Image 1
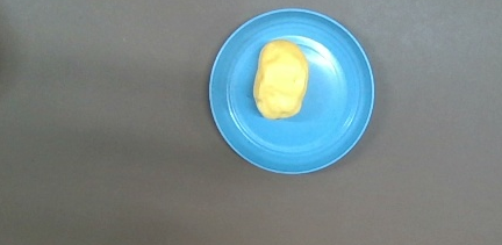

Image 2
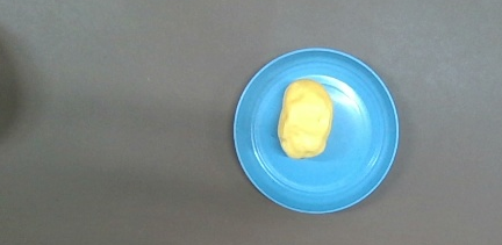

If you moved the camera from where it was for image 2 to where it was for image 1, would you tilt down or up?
down
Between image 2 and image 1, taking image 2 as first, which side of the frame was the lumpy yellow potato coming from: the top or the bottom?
the bottom
